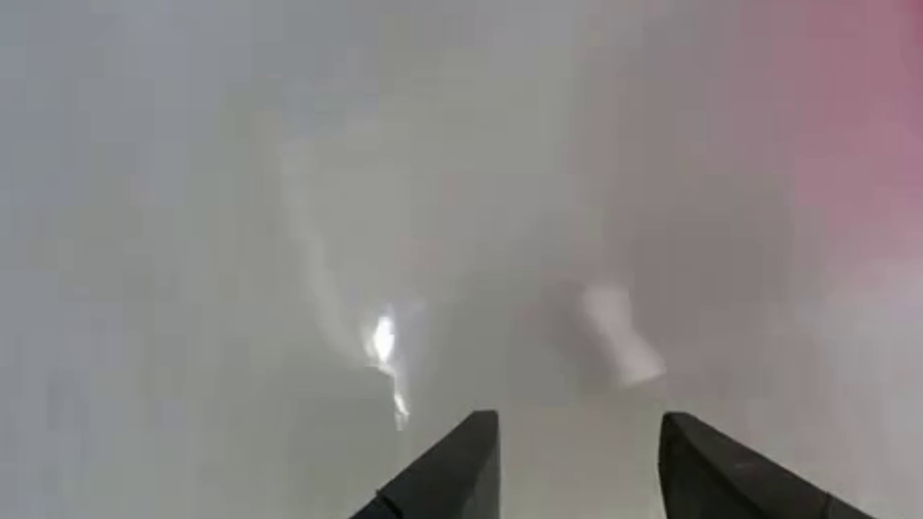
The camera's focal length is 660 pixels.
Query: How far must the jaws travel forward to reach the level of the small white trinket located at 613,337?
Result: 5.5 centimetres
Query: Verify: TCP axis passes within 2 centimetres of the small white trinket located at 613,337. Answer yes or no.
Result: yes
